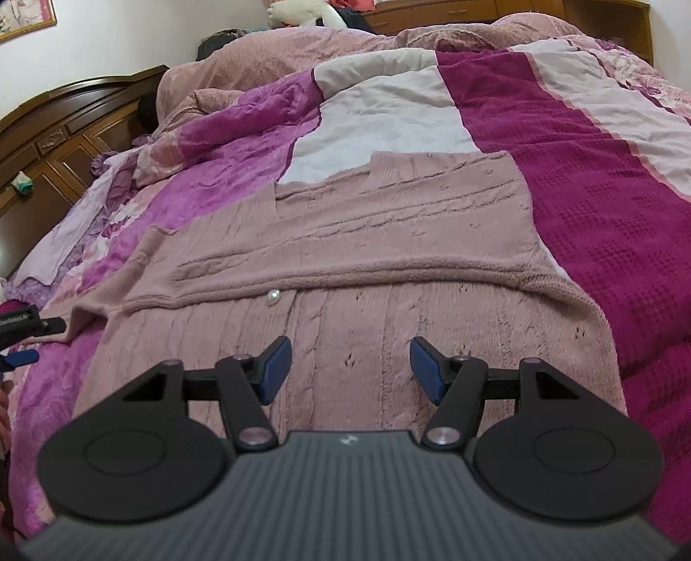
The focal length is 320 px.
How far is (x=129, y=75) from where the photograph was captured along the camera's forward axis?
136.8 centimetres

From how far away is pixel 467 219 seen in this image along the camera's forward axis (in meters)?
0.254

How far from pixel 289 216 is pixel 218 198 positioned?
0.206 meters

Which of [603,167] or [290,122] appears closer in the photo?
[603,167]

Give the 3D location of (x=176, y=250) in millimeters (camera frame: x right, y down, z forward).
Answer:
(-234, -22, 389)

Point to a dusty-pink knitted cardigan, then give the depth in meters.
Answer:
[389,242], 0.261 meters

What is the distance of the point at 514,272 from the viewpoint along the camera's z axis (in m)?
0.188

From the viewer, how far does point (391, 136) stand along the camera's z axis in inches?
17.59

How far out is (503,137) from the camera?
351mm

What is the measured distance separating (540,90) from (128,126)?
179.2cm

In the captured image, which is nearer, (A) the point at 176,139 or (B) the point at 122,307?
(B) the point at 122,307

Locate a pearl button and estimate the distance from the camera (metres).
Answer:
(273, 297), 0.242 metres

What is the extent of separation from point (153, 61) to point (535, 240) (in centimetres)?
244.6

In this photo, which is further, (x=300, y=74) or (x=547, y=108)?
(x=300, y=74)

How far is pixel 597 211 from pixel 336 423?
0.870 feet

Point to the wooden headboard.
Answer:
(65, 121)

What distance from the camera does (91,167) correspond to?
1025 mm

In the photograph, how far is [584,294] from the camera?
14.8 centimetres

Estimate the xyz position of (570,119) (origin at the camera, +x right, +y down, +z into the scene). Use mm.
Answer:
(297, -198, 326)

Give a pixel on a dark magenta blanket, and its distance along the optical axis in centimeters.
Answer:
(605, 194), 22.3 centimeters

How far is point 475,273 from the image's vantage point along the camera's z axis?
0.659ft
